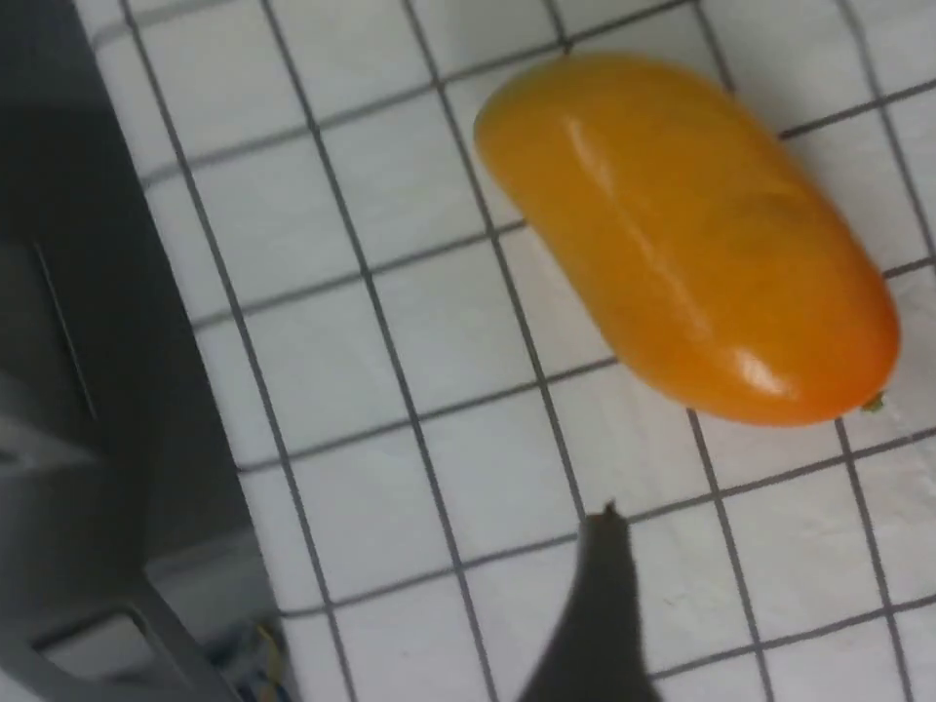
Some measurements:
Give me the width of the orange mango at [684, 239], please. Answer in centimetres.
6 cm

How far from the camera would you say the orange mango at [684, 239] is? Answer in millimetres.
222 mm

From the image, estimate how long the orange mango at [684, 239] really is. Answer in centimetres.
12 cm

